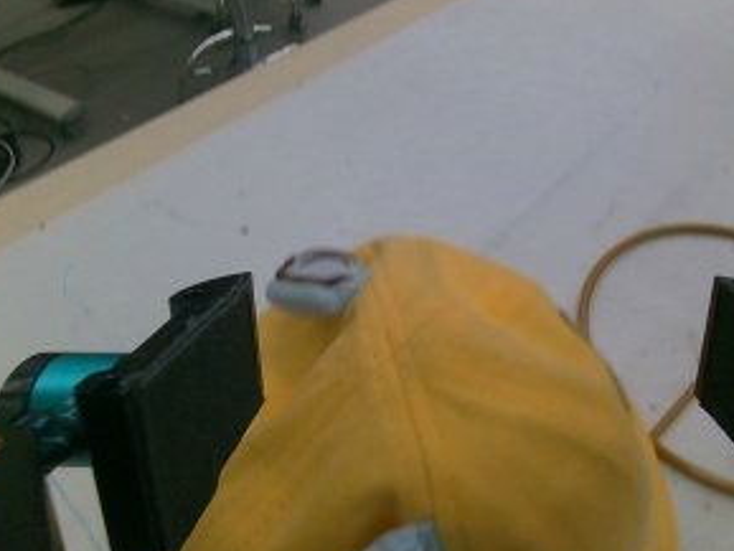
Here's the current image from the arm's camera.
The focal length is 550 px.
Query: Give the depth of the spot at [179, 112] relative to the camera.
Result: Somewhere near 0.45 m.
Query: the camera and the spot at [118, 511] more than 0.091 m apart?
Result: No.
Query: Depth to the spot at [587, 305], please.
Result: Maybe 0.28 m.
Query: Please give distance of the spot at [478, 239] from the spot at [328, 168].
Result: 0.11 m
Query: Between the spot at [587, 305] and the spot at [179, 112], what's the distance?
Result: I get 0.34 m.
Query: Could you estimate how far the spot at [328, 168] is from the camera?
Result: About 0.36 m.
